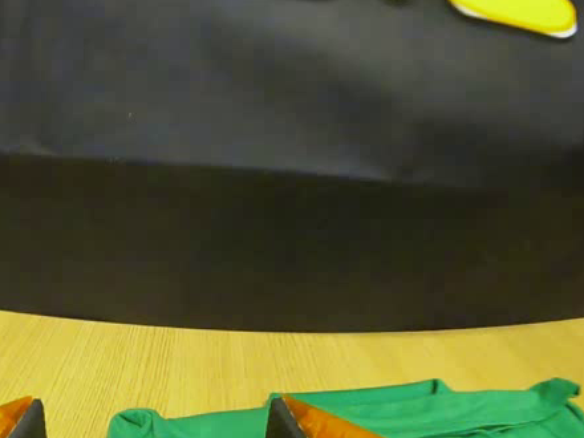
Taking depth into account, the spot at pixel (53, 266) and the spot at pixel (268, 69) are 240 mm apart.
The distance between the lens and the spot at pixel (85, 44) is 253 mm.
In the depth comparison of the spot at pixel (224, 313) and the spot at pixel (155, 179), the closer one is the spot at pixel (155, 179).
Looking through the camera, the spot at pixel (268, 69) is about 294 mm away.
The depth at the spot at pixel (247, 258) is 331 mm.
Seen from the camera, the spot at pixel (327, 124) lies at a depth of 316 mm.
In camera coordinates, the spot at pixel (53, 266) has a depth of 293 mm.
